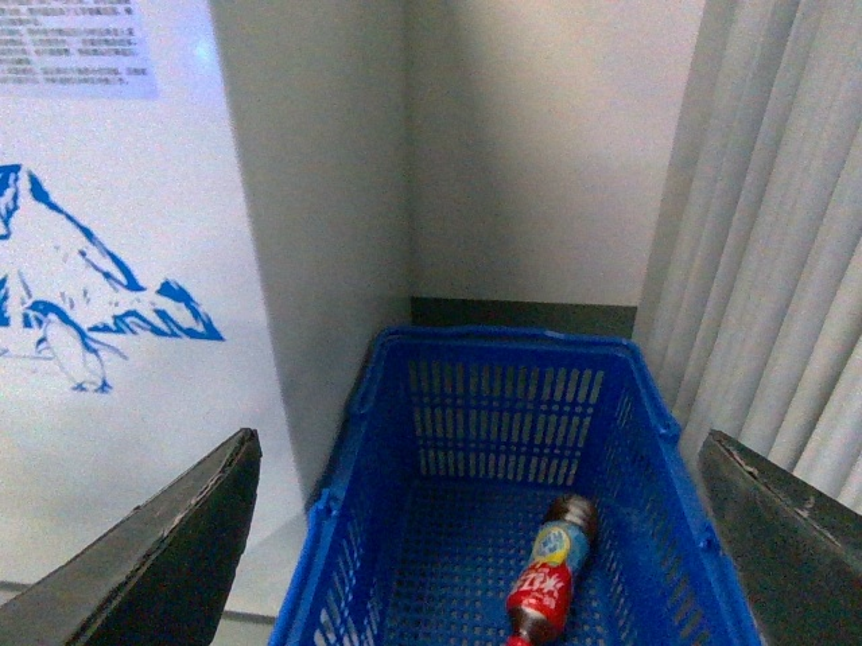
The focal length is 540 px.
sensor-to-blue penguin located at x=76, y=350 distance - 37.2 centimeters.
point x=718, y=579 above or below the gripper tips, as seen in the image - Below.
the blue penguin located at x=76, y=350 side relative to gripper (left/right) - Left.
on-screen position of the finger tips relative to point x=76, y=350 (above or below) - Below.
